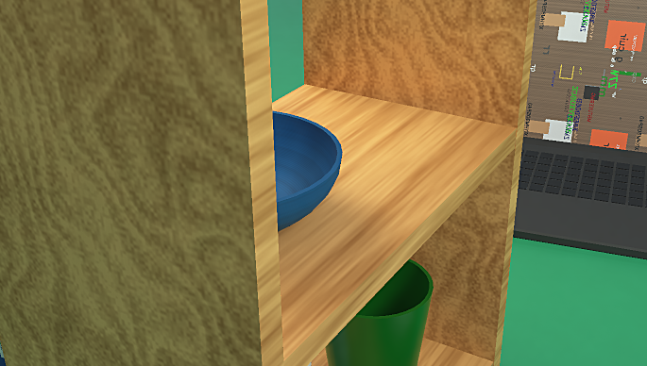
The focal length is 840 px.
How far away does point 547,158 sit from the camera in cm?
108.6

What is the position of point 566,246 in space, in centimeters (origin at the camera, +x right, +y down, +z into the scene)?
(26.6, 7.0, 91.7)

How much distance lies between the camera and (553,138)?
1115 millimetres

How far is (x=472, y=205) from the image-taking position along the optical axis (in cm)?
66.9

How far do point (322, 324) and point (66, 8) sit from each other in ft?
0.620

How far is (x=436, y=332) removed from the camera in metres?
0.743

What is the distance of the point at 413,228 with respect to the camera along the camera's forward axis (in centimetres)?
49.4

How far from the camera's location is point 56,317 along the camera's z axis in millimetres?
444

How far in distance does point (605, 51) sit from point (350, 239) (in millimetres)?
724

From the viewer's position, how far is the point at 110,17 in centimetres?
33.3

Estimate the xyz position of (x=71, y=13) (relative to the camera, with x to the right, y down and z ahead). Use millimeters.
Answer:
(-103, -69, 344)

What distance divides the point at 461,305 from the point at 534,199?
314 millimetres

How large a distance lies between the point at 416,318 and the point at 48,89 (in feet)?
1.111

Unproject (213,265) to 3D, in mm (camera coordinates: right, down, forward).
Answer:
(-47, 35, 361)

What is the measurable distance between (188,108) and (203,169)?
2.6 cm

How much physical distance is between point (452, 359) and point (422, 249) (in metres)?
0.101

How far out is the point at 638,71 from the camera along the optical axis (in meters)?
1.074

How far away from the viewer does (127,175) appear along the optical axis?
0.367 meters
